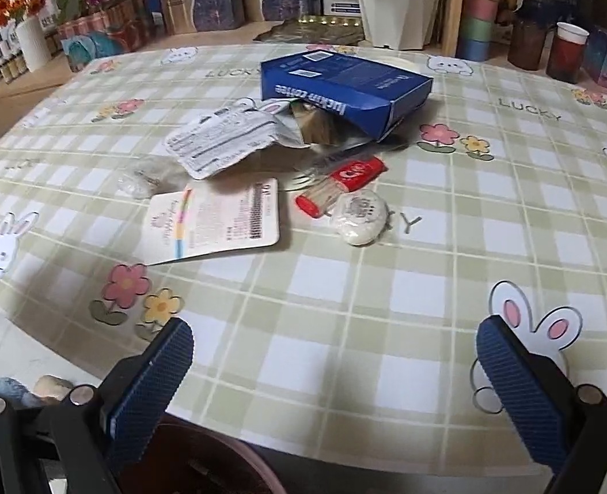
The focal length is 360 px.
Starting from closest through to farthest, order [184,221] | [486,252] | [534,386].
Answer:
[534,386] < [486,252] < [184,221]

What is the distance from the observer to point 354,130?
309 mm

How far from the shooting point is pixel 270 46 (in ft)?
1.723

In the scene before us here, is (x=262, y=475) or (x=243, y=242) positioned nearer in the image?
(x=243, y=242)

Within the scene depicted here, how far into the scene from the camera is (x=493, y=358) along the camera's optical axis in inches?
3.76

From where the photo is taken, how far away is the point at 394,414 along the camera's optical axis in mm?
173

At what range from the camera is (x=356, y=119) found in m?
0.285

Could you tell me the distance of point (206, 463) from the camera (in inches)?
17.69

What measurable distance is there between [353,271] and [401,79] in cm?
21.4

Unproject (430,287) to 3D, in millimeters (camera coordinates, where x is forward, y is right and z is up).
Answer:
(222, 83, -28)

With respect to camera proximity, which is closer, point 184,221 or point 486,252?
point 486,252

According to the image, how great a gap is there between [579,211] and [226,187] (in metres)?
0.314

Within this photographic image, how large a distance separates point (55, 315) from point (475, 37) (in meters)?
0.701

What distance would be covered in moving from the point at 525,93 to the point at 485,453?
460 mm

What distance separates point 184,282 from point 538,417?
0.225 m

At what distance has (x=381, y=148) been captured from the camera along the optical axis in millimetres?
309

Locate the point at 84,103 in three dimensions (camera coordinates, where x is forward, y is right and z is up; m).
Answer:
(0.474, -0.372, 0.228)

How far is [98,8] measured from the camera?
72.9 centimetres

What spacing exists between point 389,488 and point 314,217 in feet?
1.793

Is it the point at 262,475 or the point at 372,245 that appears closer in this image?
the point at 372,245

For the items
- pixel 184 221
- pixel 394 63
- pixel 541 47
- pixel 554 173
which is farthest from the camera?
pixel 541 47

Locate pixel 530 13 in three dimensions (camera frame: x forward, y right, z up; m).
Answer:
(0.561, 0.516, 0.537)

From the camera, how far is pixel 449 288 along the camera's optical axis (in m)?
0.220
